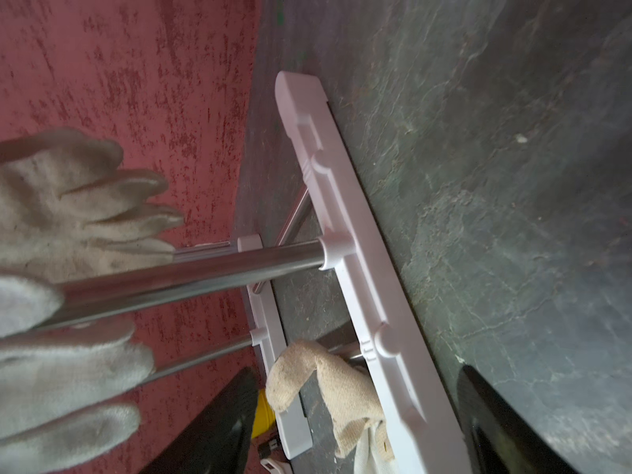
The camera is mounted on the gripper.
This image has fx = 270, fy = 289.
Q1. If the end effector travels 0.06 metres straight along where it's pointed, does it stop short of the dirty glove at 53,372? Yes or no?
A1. no

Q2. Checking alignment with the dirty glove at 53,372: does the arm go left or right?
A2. left

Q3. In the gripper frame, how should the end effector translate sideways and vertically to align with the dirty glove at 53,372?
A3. left 0.153 metres / down 0.031 metres

